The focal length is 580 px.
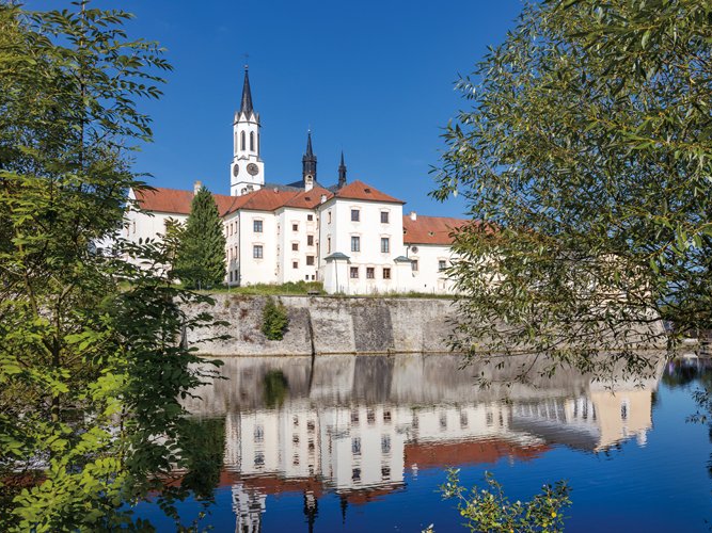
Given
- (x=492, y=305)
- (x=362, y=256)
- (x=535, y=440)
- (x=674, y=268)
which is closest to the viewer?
(x=674, y=268)

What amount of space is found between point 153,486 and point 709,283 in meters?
6.18

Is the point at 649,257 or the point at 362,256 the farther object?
the point at 362,256

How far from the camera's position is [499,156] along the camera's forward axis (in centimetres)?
861

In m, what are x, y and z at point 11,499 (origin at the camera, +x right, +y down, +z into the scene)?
(-3.40, 2.30, 5.79)

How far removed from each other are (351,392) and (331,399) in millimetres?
2465

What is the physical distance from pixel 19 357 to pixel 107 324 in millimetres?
1437

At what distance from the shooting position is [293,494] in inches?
610

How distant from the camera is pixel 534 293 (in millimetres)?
7493

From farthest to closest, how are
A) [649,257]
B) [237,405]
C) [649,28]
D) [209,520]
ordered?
[237,405] > [209,520] > [649,257] > [649,28]

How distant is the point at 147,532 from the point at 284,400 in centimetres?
2393

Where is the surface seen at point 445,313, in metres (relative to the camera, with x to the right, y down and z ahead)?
(9.53, 5.05, 62.11)

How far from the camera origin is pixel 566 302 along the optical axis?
300 inches

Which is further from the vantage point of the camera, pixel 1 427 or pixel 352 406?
pixel 352 406

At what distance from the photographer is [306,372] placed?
4136 cm

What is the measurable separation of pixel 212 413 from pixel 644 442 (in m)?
17.1

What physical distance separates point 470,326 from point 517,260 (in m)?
2.40

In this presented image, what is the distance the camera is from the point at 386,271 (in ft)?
224

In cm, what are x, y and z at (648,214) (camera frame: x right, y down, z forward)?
(265, -47, 530)

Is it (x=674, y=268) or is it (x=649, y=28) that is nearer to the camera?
(x=649, y=28)

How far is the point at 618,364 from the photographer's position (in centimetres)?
4753

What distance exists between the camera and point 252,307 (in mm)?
55265

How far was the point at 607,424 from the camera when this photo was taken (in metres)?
24.0
